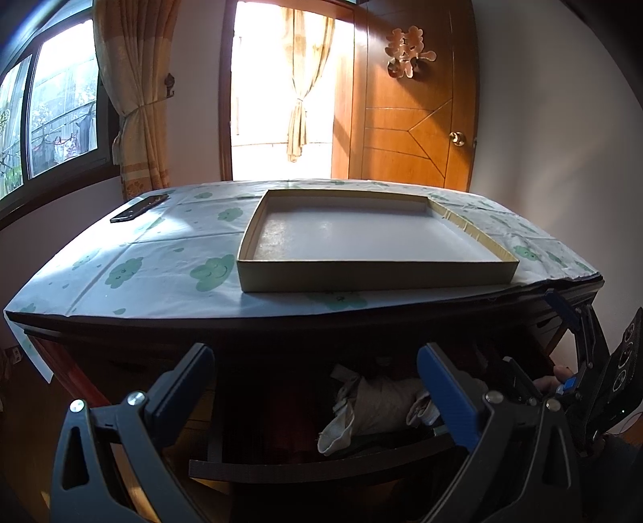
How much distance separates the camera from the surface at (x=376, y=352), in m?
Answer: 0.198
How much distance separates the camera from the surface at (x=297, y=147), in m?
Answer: 2.582
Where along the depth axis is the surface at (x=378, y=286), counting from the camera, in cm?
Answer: 20.1
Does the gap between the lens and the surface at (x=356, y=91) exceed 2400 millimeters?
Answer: No
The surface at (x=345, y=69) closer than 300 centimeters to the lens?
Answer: Yes
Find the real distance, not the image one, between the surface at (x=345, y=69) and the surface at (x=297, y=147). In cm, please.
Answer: 152.2
